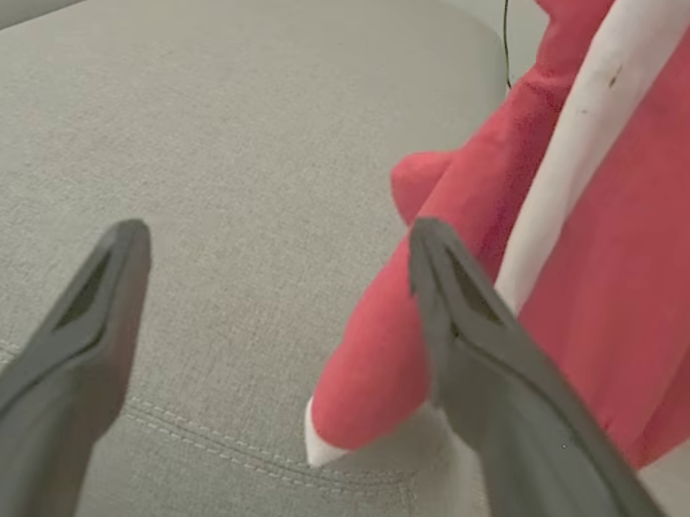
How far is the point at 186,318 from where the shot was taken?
0.39 m

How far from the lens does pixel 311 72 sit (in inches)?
27.28

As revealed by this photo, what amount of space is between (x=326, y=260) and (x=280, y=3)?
0.57 m

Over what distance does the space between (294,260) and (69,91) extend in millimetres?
255

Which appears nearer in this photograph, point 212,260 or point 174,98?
point 212,260

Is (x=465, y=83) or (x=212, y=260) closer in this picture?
(x=212, y=260)

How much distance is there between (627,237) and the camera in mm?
190

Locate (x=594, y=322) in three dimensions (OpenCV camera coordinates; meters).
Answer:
(0.072, 0.018, 0.201)

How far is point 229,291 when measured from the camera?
1.327 feet

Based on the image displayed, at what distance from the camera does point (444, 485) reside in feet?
1.32

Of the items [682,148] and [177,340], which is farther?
[177,340]

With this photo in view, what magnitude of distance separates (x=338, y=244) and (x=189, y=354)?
0.14 m

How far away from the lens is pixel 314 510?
1.198ft

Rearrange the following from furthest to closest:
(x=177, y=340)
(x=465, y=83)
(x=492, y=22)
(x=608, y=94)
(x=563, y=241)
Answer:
(x=492, y=22) > (x=465, y=83) > (x=177, y=340) > (x=563, y=241) > (x=608, y=94)

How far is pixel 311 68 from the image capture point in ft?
2.32

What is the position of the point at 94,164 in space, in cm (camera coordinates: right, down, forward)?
(-18.0, -6.7, 45.6)

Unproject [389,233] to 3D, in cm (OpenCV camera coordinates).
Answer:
(3.2, -2.0, 50.2)

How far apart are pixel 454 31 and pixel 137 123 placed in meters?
0.69

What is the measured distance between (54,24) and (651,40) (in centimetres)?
64.5

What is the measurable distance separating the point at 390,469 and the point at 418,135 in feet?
1.19

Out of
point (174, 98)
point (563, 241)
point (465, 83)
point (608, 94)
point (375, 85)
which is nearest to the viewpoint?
point (608, 94)

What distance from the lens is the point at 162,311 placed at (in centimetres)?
38.5

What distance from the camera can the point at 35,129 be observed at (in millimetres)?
467
